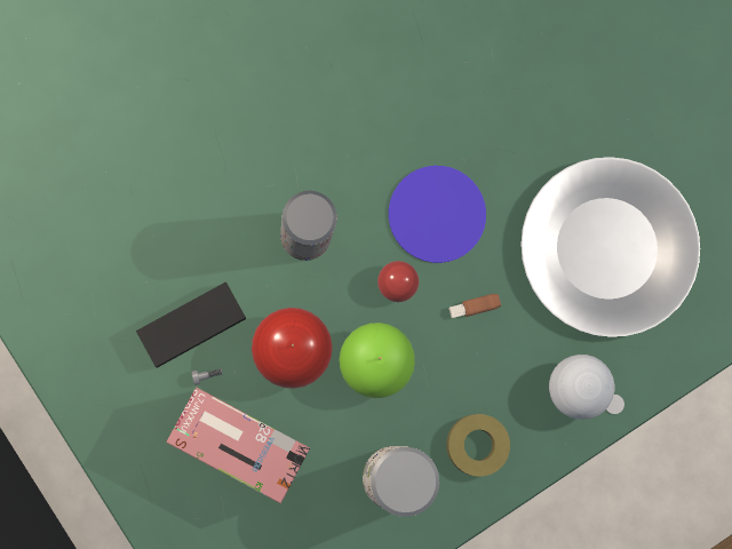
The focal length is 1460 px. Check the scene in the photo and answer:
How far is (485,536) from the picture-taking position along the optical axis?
2366 millimetres

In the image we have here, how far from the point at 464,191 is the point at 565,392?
23.9cm

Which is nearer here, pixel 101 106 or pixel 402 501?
pixel 402 501

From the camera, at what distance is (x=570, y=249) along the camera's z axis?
154.8cm

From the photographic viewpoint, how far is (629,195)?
155.6cm

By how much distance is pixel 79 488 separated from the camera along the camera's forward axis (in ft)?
7.638

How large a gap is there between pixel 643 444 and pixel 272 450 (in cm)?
111.5

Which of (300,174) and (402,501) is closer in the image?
(402,501)

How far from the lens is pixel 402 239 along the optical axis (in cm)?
153.6

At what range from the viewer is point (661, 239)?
155.4cm

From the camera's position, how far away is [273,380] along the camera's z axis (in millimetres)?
1461

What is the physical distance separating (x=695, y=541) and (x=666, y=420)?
7.94 inches

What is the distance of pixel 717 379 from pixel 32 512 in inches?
44.17

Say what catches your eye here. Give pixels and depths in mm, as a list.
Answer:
- ball (398, 281): 1492 mm
- box (238, 445): 1432 mm
- plug (476, 305): 1526 mm

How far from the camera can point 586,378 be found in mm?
1472

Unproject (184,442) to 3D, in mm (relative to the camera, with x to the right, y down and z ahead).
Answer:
(-178, 164, 1429)

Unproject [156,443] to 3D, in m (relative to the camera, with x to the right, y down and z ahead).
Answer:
(-0.216, 0.174, 1.499)
